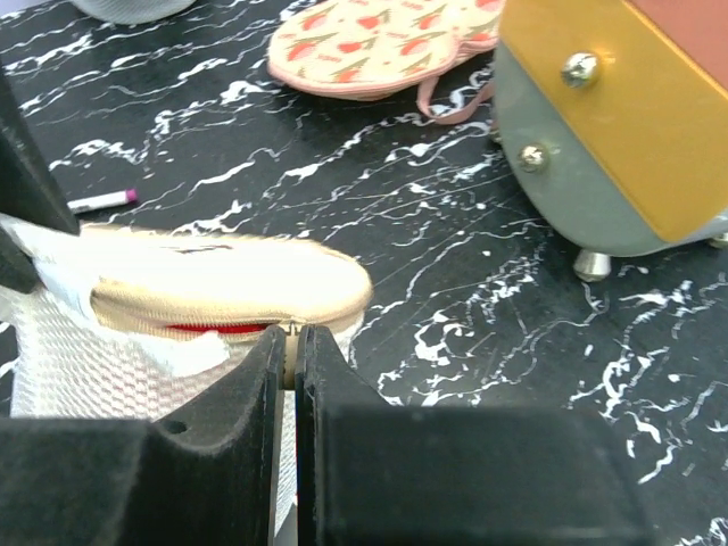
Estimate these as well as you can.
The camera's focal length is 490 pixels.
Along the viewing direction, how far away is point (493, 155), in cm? 46.4
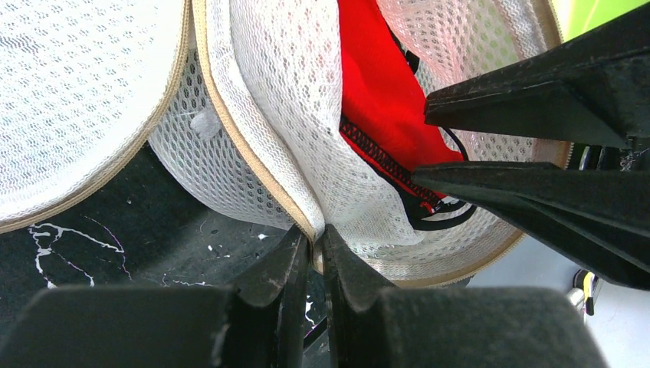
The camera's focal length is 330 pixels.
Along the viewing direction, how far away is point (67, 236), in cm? 15.6
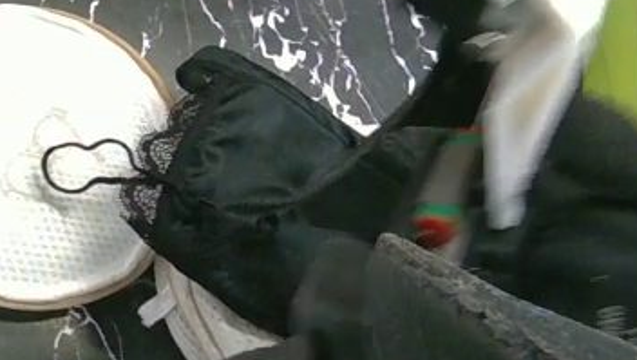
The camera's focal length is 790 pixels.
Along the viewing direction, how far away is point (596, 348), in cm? 9.8
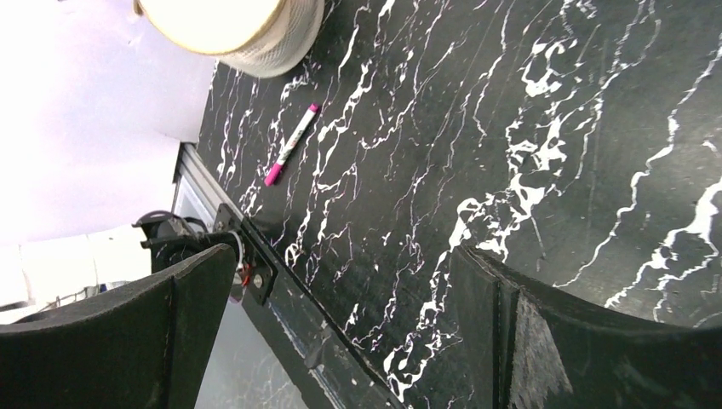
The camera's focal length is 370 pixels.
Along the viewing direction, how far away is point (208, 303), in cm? 12.1
